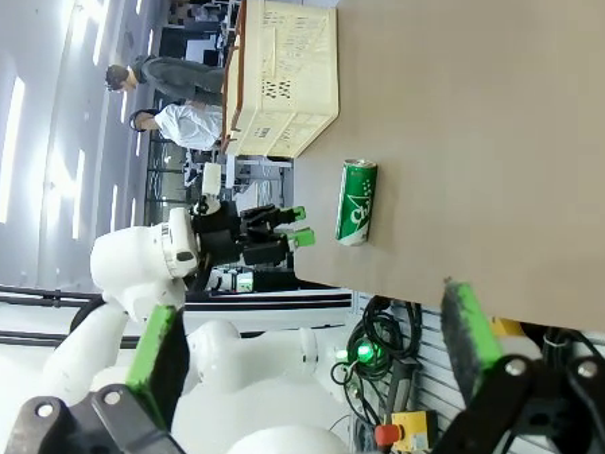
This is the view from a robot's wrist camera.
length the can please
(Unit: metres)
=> 0.145
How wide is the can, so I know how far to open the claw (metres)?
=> 0.052
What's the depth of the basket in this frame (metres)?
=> 0.941
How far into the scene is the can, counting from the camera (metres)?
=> 0.774
